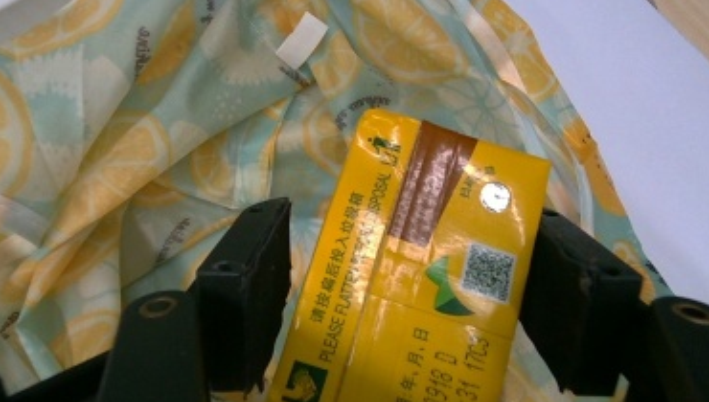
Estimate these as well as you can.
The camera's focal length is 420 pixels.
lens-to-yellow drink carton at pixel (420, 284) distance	0.076m
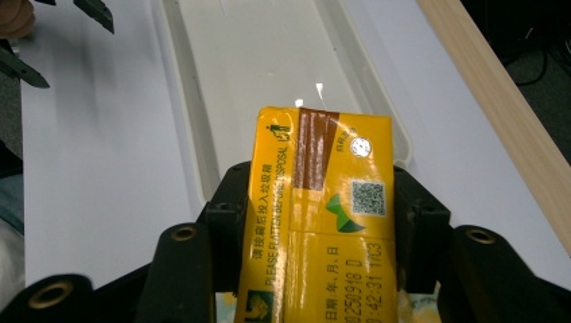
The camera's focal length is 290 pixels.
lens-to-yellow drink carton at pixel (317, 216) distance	0.082m
